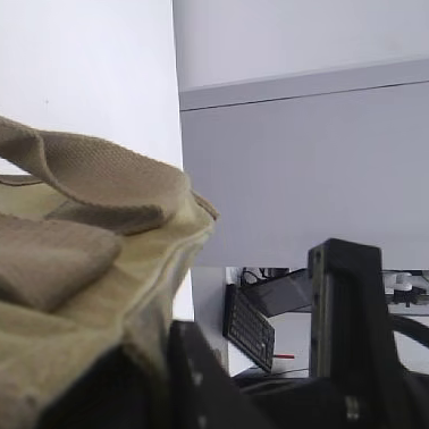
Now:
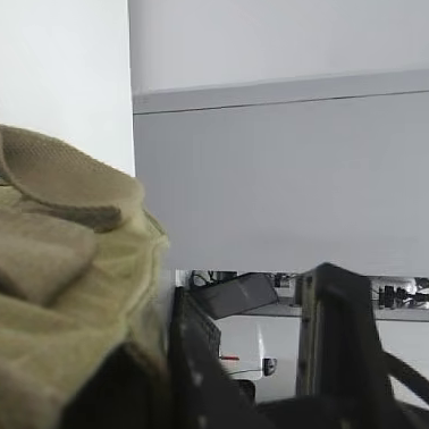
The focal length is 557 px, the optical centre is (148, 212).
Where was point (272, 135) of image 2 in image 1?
[324, 127]
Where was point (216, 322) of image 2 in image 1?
[269, 320]
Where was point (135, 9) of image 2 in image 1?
[180, 7]
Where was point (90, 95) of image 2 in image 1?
[137, 95]
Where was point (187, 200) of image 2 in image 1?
[237, 196]
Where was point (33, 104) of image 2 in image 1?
[82, 106]
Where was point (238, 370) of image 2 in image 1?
[293, 369]
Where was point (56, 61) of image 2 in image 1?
[103, 63]
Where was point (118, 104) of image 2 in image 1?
[165, 103]
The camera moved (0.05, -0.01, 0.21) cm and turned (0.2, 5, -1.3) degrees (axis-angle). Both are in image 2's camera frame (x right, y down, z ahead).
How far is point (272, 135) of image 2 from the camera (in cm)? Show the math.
Same point in image 1: (324, 127)
Lens distortion: small
Without the rotation = (324, 127) rotated by (-0.2, -5, 1.3) degrees = (274, 134)
Parallax in x = 274 − 272 = 2 px, too small to triangulate
Depth by eye ≈ 104.3 cm
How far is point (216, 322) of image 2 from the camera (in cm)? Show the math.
Same point in image 1: (269, 320)
Lens distortion: small
Without the rotation = (269, 320) rotated by (-0.2, -5, 1.3) degrees = (217, 323)
Parallax in x = 217 − 216 = 1 px, too small to triangulate
Depth by eye ≈ 152.3 cm
